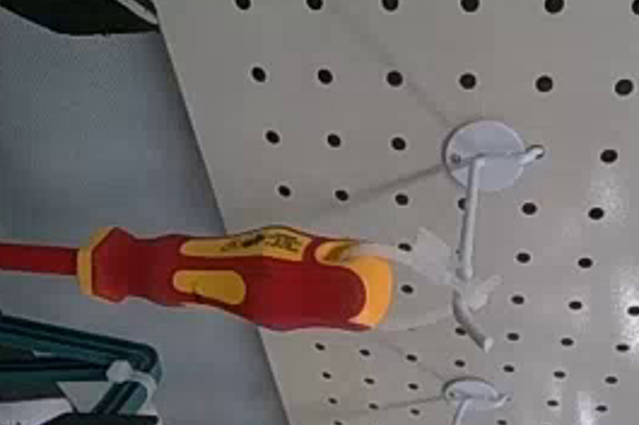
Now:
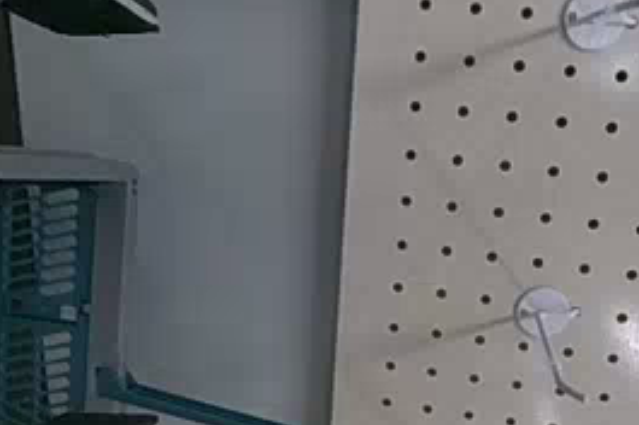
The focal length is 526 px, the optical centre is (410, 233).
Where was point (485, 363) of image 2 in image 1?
[416, 228]
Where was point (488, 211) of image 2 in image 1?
[373, 1]
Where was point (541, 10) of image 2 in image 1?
out of view
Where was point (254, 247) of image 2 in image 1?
[91, 94]
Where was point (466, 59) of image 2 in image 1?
out of view
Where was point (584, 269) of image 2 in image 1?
[545, 84]
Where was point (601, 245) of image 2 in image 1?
[570, 40]
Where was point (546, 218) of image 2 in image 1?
[472, 2]
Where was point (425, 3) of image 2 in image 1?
out of view
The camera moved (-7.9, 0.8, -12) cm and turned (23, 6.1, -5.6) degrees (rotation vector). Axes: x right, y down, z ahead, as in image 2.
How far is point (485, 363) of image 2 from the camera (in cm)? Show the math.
Match in image 1: (416, 228)
Lens distortion: small
Corrected for the turn = (416, 228) rotated by (-23, -6.1, 5.6) degrees = (347, 449)
Parallax in x = 347 - 485 = -138 px
Pixels from centre = 347 - 410 = -63 px
Depth = (focal length × move right - pixels from centre × move ahead) / parallax = (526 × (-7.9) - (-63) × (-12)) / (-138) = (-4155.4 - 756) / (-138) = -4911.4 / (-138) = 35.6 cm
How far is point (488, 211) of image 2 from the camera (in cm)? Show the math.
Match in image 1: (373, 1)
Lens distortion: small
Corrected for the turn = (373, 1) rotated by (-23, -6.1, 5.6) degrees = (332, 219)
Parallax in x = 332 - 488 = -156 px
Pixels from centre = 332 - 410 = -78 px
Depth = (focal length × move right - pixels from centre × move ahead) / parallax = (526 × (-7.9) - (-78) × (-12)) / (-156) = (-4155.4 - 936) / (-156) = -5091.4 / (-156) = 32.6 cm
